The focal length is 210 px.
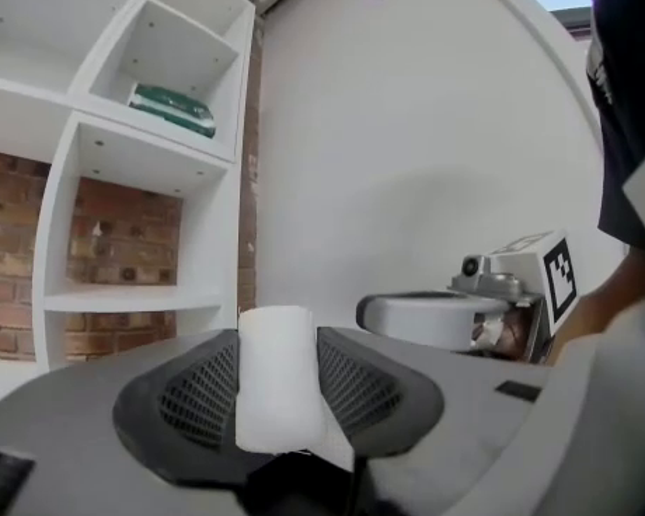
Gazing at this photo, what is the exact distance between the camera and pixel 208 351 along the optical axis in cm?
8.4

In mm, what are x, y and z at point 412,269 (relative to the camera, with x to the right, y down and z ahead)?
(217, 32, 512)

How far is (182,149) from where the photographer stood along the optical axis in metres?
0.264

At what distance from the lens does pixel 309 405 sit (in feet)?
0.355

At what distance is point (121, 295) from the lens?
0.241m

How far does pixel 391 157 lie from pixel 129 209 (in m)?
0.725

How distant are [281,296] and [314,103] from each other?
2.344ft

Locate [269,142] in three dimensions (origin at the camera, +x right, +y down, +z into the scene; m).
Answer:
(-0.206, -0.479, 0.770)

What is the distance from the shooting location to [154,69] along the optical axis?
0.308m

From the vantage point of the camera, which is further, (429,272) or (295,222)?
(295,222)

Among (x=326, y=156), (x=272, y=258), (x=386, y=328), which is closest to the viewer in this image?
(x=386, y=328)

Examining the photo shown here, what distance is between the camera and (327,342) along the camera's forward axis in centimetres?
11.4

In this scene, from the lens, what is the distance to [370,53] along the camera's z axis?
1.729ft

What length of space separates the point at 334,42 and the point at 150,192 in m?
0.896

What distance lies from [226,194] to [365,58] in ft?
2.241

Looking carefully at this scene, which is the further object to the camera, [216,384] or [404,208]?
[404,208]

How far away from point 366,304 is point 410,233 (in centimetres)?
40.9

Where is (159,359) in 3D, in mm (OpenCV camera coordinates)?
(-57, 40, 61)

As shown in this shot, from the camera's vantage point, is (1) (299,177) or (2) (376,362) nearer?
(2) (376,362)

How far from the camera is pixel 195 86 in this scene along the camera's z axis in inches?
16.24

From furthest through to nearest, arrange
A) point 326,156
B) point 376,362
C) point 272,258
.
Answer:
1. point 272,258
2. point 326,156
3. point 376,362

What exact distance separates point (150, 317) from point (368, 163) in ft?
2.461

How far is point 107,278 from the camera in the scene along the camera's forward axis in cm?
36.5
